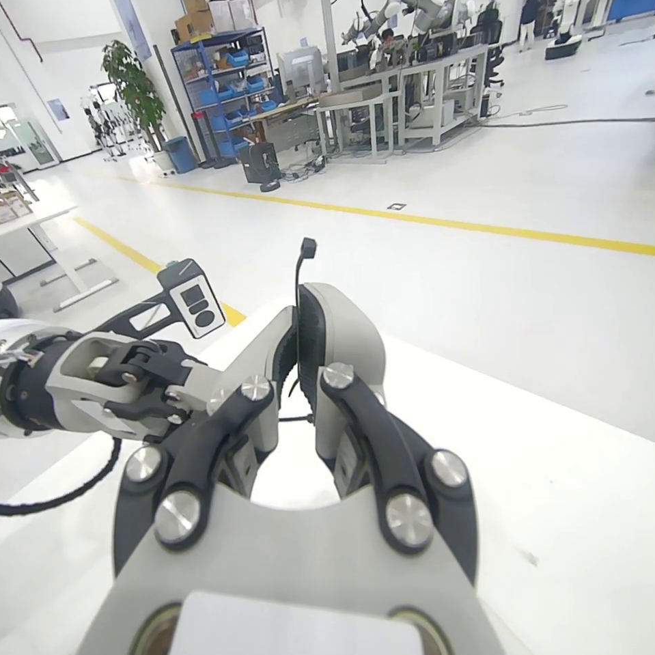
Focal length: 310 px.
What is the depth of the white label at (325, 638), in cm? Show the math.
Real span ≈ 3.6 cm
Opposite edges: (173, 638), (419, 638)
Span in the image = 419 − 173 = 246 px
Distance from the camera = focal length × real span ÷ span in the image = 310 × 3.6 ÷ 246 = 4.5 cm
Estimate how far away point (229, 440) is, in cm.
7.5
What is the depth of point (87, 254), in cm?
313.7
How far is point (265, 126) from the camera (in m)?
3.841
